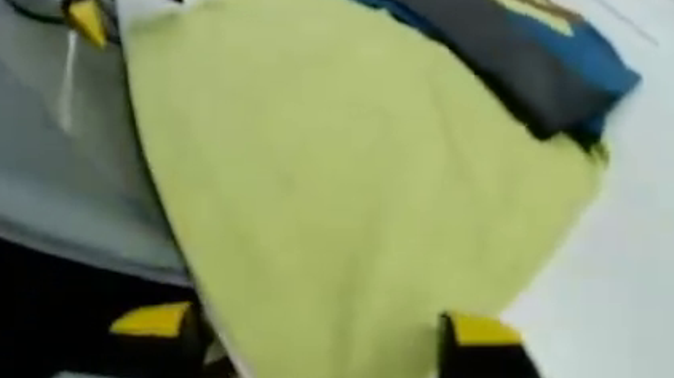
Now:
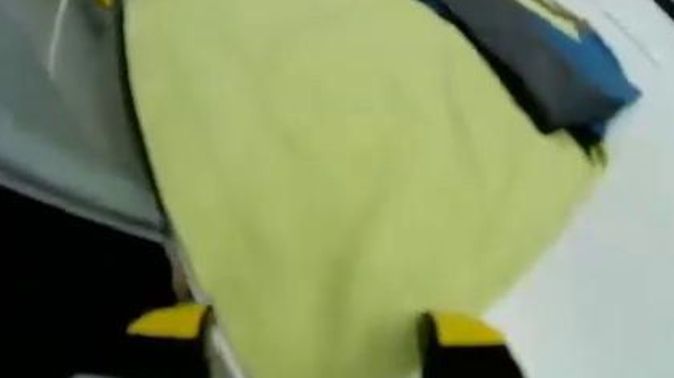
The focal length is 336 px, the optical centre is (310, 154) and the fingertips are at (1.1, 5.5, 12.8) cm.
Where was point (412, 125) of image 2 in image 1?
[407, 151]
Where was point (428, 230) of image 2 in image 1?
[430, 247]
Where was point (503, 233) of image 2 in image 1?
[507, 242]
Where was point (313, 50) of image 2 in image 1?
[307, 90]
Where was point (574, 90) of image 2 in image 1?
[569, 90]
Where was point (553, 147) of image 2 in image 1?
[551, 152]
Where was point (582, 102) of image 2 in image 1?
[578, 101]
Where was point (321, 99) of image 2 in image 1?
[318, 137]
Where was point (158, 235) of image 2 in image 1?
[181, 278]
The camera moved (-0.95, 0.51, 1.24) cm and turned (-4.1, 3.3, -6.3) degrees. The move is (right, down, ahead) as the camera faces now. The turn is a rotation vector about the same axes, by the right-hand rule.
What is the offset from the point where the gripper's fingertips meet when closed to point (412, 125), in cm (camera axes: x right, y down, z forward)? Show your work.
Same point in image 1: (407, 151)
Lens distortion: small
Without the rotation = (407, 151) rotated by (4.1, -3.3, 6.3) degrees = (388, 137)
Disparity in x = 388 − 412 = -24 px
Pixels from centre = 388 − 310 = 78 px
Depth = (focal length × move right − pixels from centre × move ahead) ÷ disparity = (336 × (-0.95) − 78 × 1.24) ÷ (-24) = (-319.2 − 96.72) ÷ (-24) = -415.92 ÷ (-24) = 17.3 cm
Right of the camera ≈ 5.5 cm
Down from the camera ≈ -1.6 cm
Offset = (right, down, depth) − fingertips = (5.5, -1.6, 17.3) − (1.1, 5.5, 12.8) = (4.4, -7.1, 4.5) cm
Would the fingertips close on that exact spot? no
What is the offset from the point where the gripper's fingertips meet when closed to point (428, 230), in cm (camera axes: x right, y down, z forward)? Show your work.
Same point in image 1: (430, 247)
Lens distortion: small
Without the rotation = (430, 247) rotated by (4.1, -3.3, 6.3) degrees = (398, 231)
Disparity in x = 398 − 428 = -30 px
Pixels from centre = 398 − 310 = 88 px
Depth = (focal length × move right − pixels from centre × move ahead) ÷ disparity = (336 × (-0.95) − 88 × 1.24) ÷ (-30) = (-319.2 − 109.12) ÷ (-30) = -428.32 ÷ (-30) = 14.3 cm
Right of the camera ≈ 5.4 cm
Down from the camera ≈ 3.5 cm
Offset = (right, down, depth) − fingertips = (5.4, 3.5, 14.3) − (1.1, 5.5, 12.8) = (4.3, -2.0, 1.5) cm
Would the fingertips close on that exact spot? no
